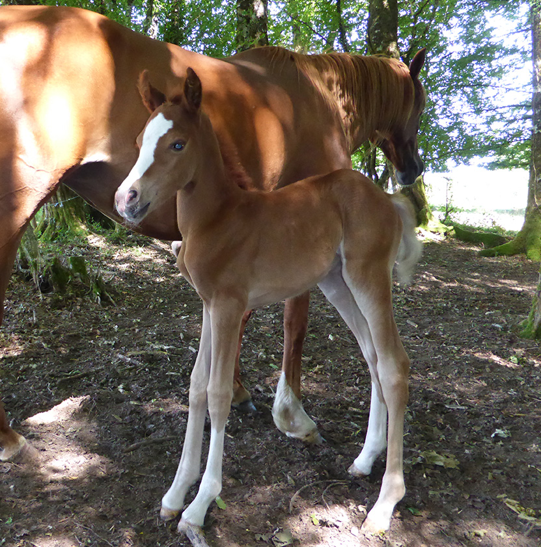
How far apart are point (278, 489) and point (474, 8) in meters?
11.5

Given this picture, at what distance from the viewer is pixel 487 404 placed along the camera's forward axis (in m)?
3.31

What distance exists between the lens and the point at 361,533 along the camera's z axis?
211 cm

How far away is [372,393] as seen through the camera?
2.57m

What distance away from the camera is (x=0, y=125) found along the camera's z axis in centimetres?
224

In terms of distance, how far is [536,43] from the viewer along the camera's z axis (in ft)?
24.7

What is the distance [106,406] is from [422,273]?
18.2ft

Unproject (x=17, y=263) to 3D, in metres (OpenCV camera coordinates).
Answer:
(-2.94, -0.11, 5.33)

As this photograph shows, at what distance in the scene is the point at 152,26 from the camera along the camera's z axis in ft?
31.2

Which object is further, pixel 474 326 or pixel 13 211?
pixel 474 326

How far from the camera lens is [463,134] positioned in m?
11.2

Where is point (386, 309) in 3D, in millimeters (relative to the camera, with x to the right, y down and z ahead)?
(571, 176, 2269)

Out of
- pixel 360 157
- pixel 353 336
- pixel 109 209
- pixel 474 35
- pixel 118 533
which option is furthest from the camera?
pixel 360 157

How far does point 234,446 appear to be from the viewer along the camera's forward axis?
274cm

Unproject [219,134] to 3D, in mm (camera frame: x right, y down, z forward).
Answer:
(-299, -811, 2678)

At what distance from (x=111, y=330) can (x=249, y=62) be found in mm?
2882

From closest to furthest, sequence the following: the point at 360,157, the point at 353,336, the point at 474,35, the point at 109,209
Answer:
the point at 109,209
the point at 353,336
the point at 474,35
the point at 360,157

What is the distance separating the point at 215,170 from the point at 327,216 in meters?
0.59

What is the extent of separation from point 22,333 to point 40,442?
1951 mm

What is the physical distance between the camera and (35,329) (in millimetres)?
4455

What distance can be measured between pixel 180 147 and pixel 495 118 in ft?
38.6

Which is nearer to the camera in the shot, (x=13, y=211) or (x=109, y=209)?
(x=13, y=211)

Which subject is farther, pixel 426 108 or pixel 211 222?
pixel 426 108
